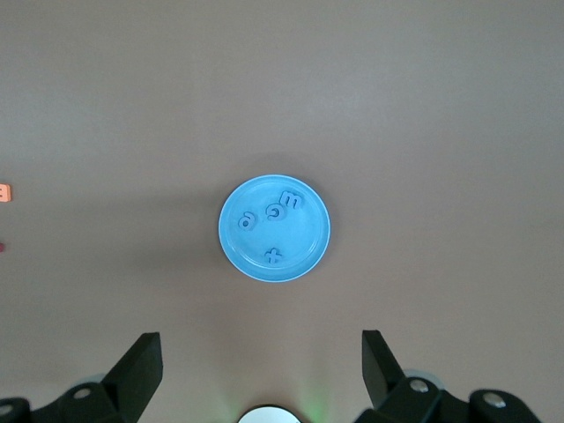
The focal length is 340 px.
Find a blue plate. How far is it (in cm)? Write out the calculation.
Position in the image: (275, 226)
Endpoints: (235, 189), (313, 267)
Size in pixels = √((313 - 235)² + (267 - 189)²) = 110 px
True size ≈ 19.8 cm
Distance from the camera = focal length · true size / size in pixels = 340 · 19.8 / 110 = 61.2 cm
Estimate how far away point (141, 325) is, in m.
0.670
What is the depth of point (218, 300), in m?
0.658
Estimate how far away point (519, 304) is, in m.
0.657
